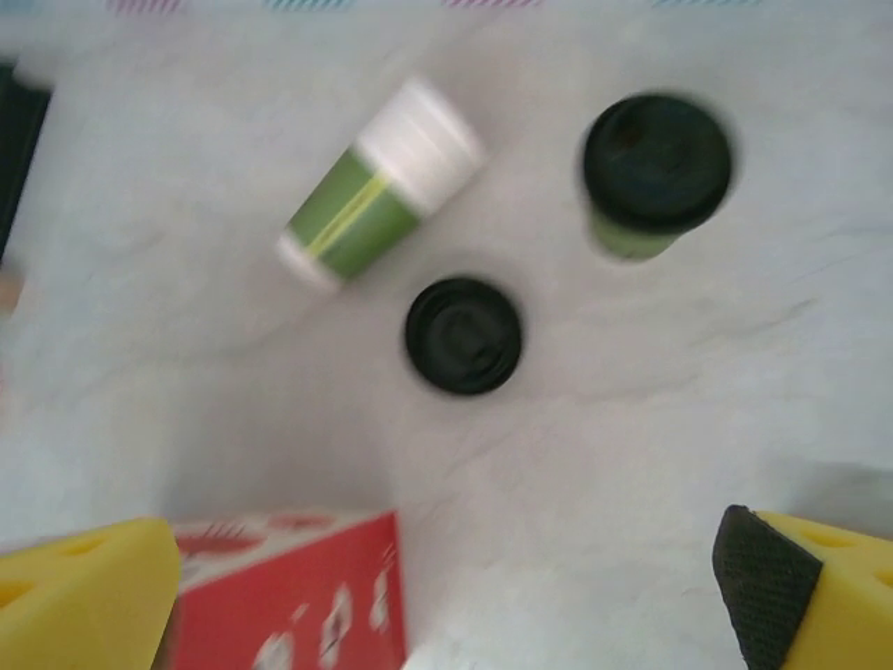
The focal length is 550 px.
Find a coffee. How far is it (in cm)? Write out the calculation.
Position in the image: (656, 168)
Edges: (608, 109), (691, 229)
Span in the image = sqrt((691 - 608)^2 + (229 - 109)^2) = 146 px
Physical span: about 8.4 cm
Distance = focal length * physical span / span in the image = 550 * 8.4 / 146 = 31.6 cm
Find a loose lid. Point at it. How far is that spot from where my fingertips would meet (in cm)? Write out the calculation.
Where the fingertips would meet: at (448, 543), depth: about 9.3 cm
Loose lid: at (463, 335), depth: about 41.4 cm
Ahead = object depth - fingertip depth = 41.4 - 9.3 = 32.1 cm
Right of the fingertips: about 1.7 cm
Down from the fingertips: about -3.6 cm
Distance = sqrt(ahead^2 + right^2 + down^2) = sqrt(32.1^2 + 1.7^2 + (-3.6)^2) = 32.3 cm
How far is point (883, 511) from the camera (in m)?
0.361
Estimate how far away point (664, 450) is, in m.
0.392
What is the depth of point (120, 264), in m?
0.506
